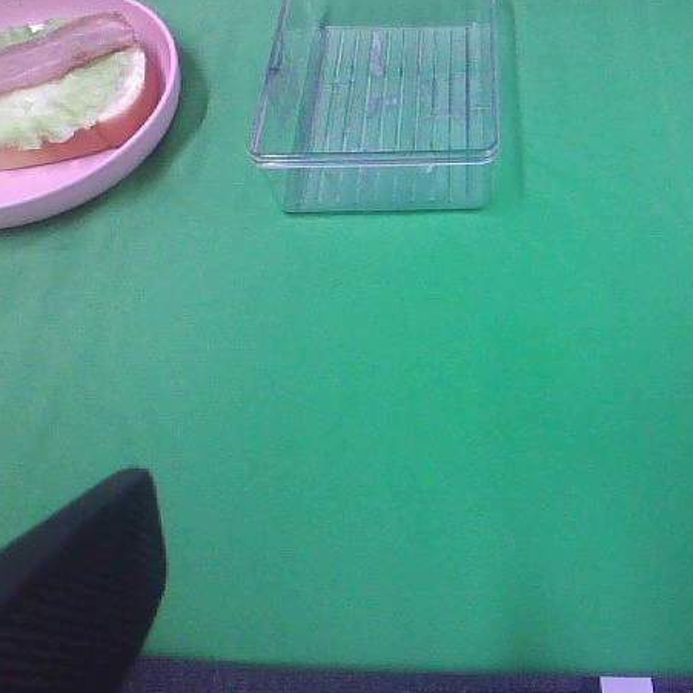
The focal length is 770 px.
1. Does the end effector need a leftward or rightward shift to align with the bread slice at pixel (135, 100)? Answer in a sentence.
With the gripper as reference, the bread slice at pixel (135, 100) sits to the left.
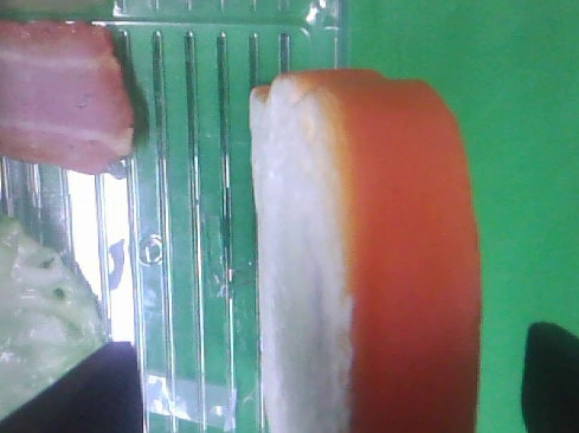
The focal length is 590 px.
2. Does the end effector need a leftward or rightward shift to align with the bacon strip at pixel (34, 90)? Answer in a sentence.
With the gripper as reference, the bacon strip at pixel (34, 90) sits to the left.
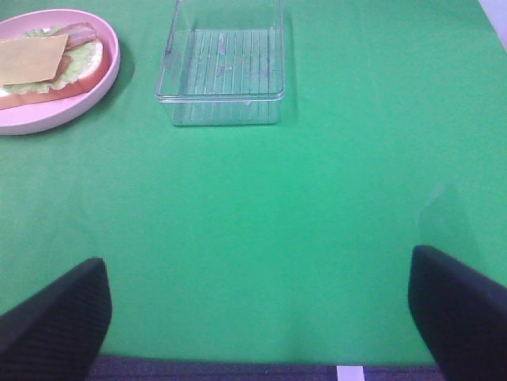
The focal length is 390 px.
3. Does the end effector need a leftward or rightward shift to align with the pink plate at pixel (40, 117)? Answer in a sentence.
With the gripper as reference, the pink plate at pixel (40, 117) sits to the left.
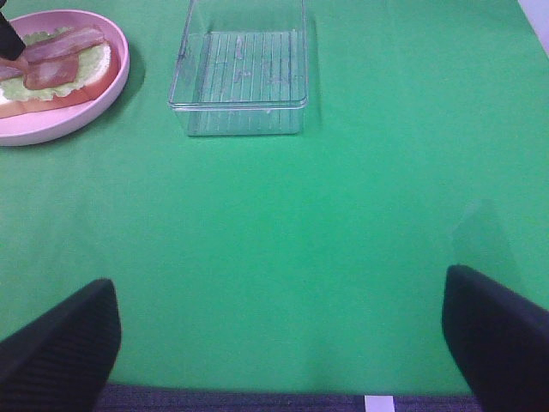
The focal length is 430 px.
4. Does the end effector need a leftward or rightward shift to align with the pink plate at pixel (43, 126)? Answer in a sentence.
With the gripper as reference, the pink plate at pixel (43, 126) sits to the left.
